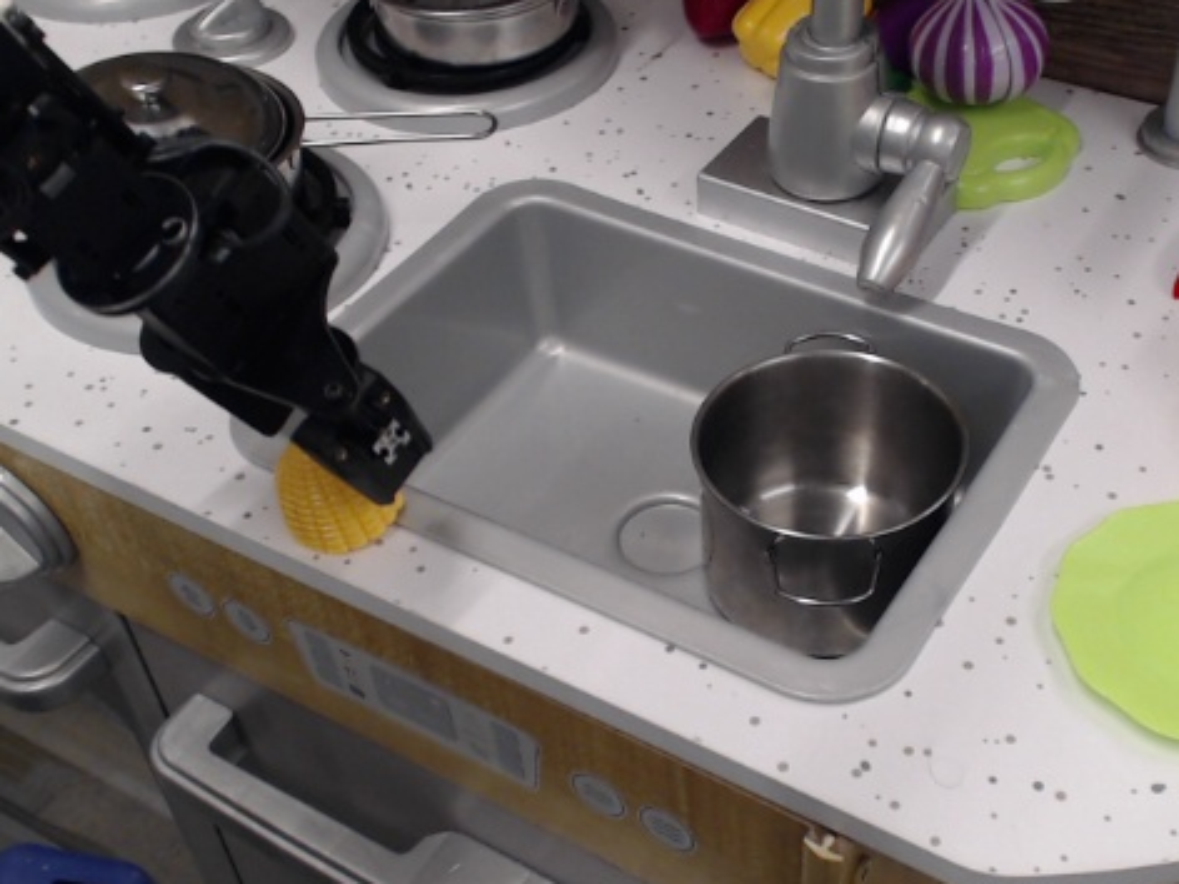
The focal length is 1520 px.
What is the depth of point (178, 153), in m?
0.391
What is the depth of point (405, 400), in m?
0.432
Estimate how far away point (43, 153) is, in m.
0.351
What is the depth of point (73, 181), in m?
0.350
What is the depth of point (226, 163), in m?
0.386
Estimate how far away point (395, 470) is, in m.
0.455
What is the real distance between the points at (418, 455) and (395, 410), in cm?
3.3
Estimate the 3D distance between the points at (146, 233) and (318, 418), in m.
0.069
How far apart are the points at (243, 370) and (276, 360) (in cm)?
1.0
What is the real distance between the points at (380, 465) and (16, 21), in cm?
16.2
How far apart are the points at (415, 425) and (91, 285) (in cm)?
10.2
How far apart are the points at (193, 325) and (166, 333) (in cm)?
1.5
